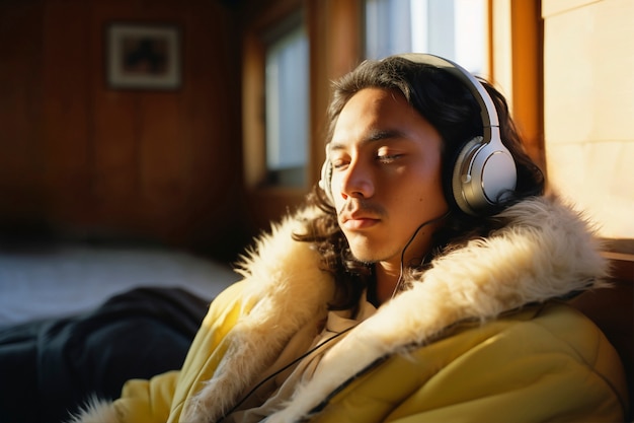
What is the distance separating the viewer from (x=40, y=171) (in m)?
3.87

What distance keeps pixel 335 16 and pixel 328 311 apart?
1.68 m

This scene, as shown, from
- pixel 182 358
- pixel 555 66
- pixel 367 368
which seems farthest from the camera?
pixel 182 358

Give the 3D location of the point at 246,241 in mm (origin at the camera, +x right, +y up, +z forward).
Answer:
(-449, -194, 3957)

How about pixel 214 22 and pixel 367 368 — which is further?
pixel 214 22

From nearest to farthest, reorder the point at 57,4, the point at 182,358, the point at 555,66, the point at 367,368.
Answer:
the point at 367,368
the point at 555,66
the point at 182,358
the point at 57,4

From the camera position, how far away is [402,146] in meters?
0.86

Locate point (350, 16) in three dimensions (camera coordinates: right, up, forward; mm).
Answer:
(133, 761, 2430)

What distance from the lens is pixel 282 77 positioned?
3533mm

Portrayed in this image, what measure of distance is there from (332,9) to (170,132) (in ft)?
6.16

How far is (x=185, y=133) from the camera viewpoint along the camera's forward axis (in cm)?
404

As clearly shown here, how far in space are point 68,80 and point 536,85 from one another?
3408 mm

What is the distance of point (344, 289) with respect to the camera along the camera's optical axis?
1.06 m

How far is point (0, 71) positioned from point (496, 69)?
3.46 meters

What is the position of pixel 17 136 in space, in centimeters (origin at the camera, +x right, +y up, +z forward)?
(-184, 46, 383)

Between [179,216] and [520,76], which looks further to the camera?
[179,216]

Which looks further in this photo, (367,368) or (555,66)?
(555,66)

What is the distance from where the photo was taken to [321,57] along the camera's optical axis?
2559 mm

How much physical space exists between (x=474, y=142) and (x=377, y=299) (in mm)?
312

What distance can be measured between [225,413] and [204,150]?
3.30 meters

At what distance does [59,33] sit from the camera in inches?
150

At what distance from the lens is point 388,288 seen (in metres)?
0.98

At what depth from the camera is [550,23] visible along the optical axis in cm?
108
